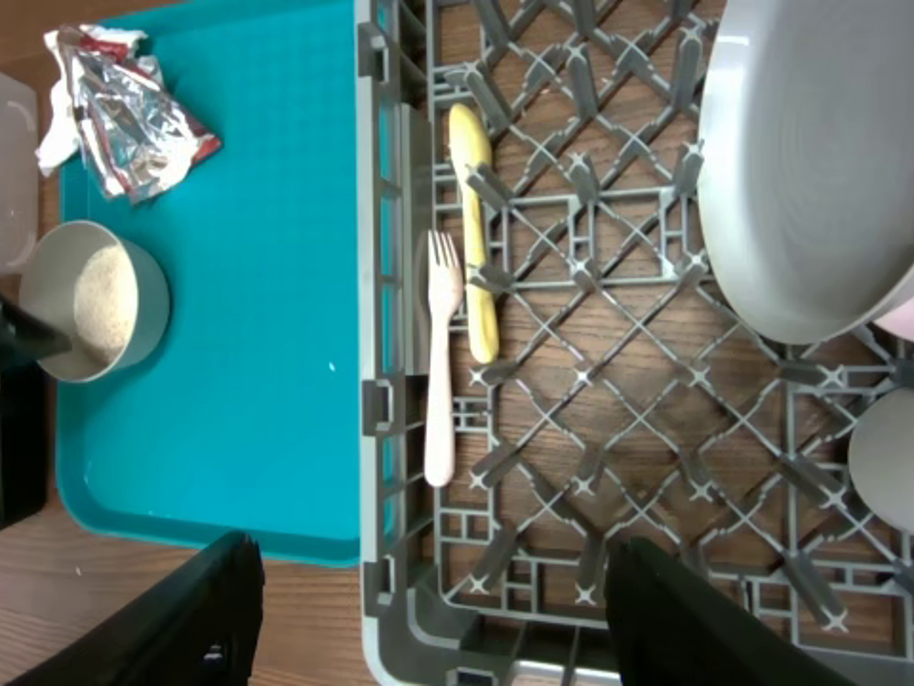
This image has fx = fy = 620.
- Let me know whether the foil wrapper at (143, 140) exceeds 50 millimetres in width.
- yes
- Estimate the real-world distance between the yellow utensil at (469, 140) and the foil wrapper at (143, 140). I need it in mm.
- approx. 254 millimetres
- Of the two, the white fork at (444, 258) and the foil wrapper at (143, 140), which is closest to the camera?
- the white fork
- Which of the two, the yellow utensil at (469, 140) or the small bowl at (67, 246), is further from the camera?
- the small bowl
